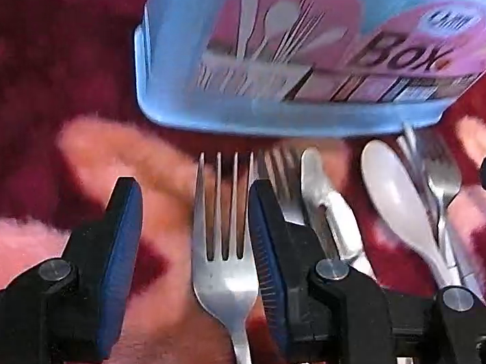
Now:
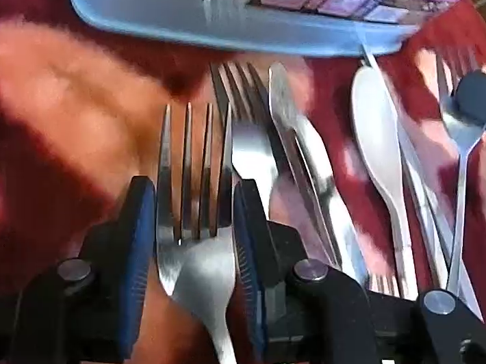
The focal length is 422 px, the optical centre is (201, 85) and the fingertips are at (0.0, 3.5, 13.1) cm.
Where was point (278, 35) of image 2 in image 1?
[316, 121]
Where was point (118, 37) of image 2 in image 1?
[176, 131]
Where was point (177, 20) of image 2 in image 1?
[227, 115]
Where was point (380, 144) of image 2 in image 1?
[410, 213]
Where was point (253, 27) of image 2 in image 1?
[293, 116]
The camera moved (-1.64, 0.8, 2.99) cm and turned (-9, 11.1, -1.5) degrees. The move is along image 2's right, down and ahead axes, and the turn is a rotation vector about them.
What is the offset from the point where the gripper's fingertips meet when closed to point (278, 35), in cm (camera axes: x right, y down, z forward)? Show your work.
Same point in image 1: (316, 121)
Lens distortion: small
Corrected for the turn = (316, 121) rotated by (9, -11.1, 1.5) degrees = (231, 56)
Parallax in x = 231 - 278 = -47 px
Pixels from centre = 231 - 201 = 30 px
Depth = (focal length × move right - pixels from centre × move ahead) / parallax = (422 × (-1.64) - 30 × 2.99) / (-47) = (-692.08 - 89.7) / (-47) = -781.78 / (-47) = 16.6 cm
Right of the camera = (x - centre x) × depth / focal length = (278 - 201) × 16.6 / 422 = 3.0 cm
Down from the camera = (y - centre y) × depth / focal length = (35 - 85) × 16.6 / 422 = -2.0 cm
Offset = (right, down, depth) - fingertips = (3.0, -2.0, 16.6) - (0.0, 3.5, 13.1) = (3.0, -5.5, 3.5) cm
Would the fingertips close on that exact spot? no
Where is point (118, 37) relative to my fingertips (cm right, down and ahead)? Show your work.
Same point in image 1: (176, 131)
Lens distortion: small
Corrected for the turn = (176, 131) rotated by (9, -11.1, 1.5) degrees = (92, 63)
Parallax in x = 92 - 118 = -26 px
Pixels from centre = 92 - 201 = -109 px
Depth = (focal length × move right - pixels from centre × move ahead) / parallax = (422 × (-1.64) - (-109) × 2.99) / (-26) = (-692.08 - (-325.91)) / (-26) = -366.17 / (-26) = 14.1 cm
Right of the camera = (x - centre x) × depth / focal length = (118 - 201) × 14.1 / 422 = -2.8 cm
Down from the camera = (y - centre y) × depth / focal length = (37 - 85) × 14.1 / 422 = -1.6 cm
Offset = (right, down, depth) - fingertips = (-2.8, -1.6, 14.1) - (0.0, 3.5, 13.1) = (-2.8, -5.1, 1.0) cm
Would the fingertips close on that exact spot? no
